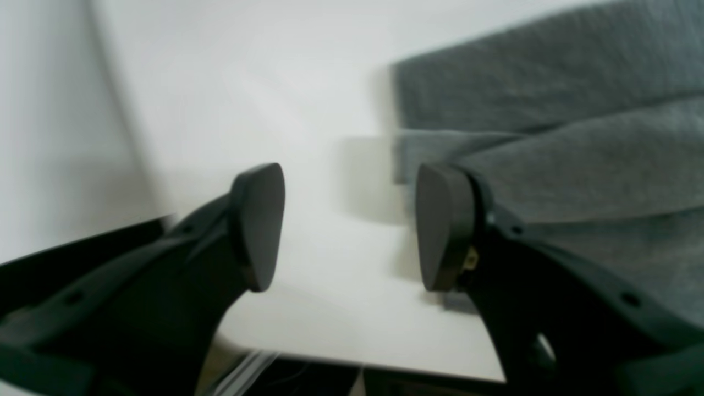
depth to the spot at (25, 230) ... 0.345 meters
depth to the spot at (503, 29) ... 0.186 meters
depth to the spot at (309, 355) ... 0.313 meters
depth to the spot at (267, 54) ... 0.262 meters
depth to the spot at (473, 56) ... 0.196 meters
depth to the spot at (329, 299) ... 0.288 meters
